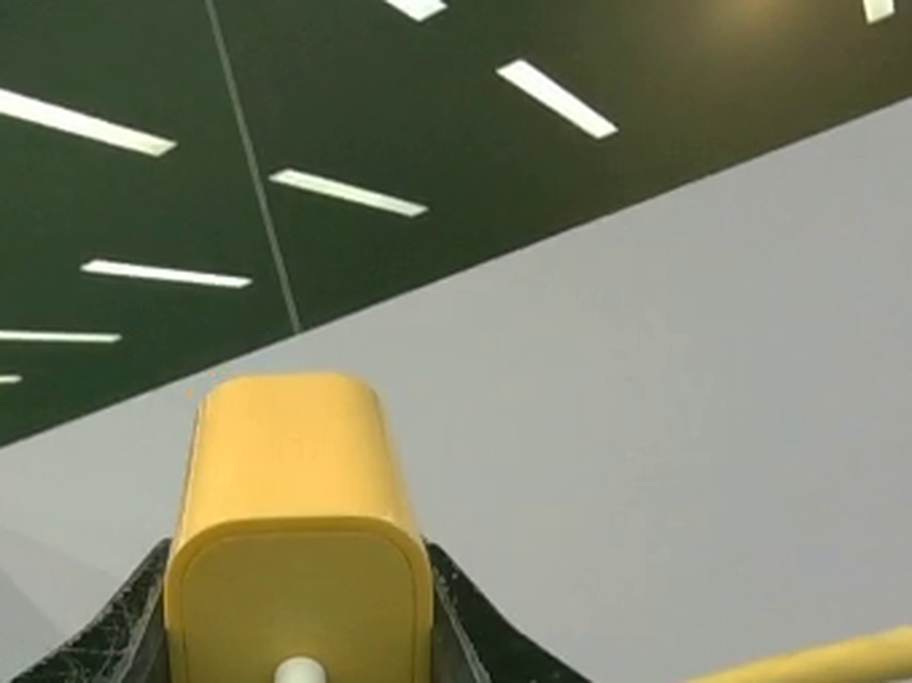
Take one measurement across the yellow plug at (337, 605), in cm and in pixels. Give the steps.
Actual span ≈ 2.9 cm
Opposite edges: (165, 615), (431, 601)
Apparent span = √((431 - 165)² + (615 - 601)²) = 266 px
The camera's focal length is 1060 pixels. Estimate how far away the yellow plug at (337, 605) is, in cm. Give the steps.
Distance from the camera = focal length × actual span / apparent span = 1060 × 2.9 / 266 = 11.6 cm
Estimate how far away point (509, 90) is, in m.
0.748
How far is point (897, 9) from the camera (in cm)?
61.5
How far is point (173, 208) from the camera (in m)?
0.923
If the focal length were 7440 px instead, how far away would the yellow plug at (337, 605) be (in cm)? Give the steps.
Distance from the camera = focal length × actual span / apparent span = 7440 × 2.9 / 266 = 81.1 cm
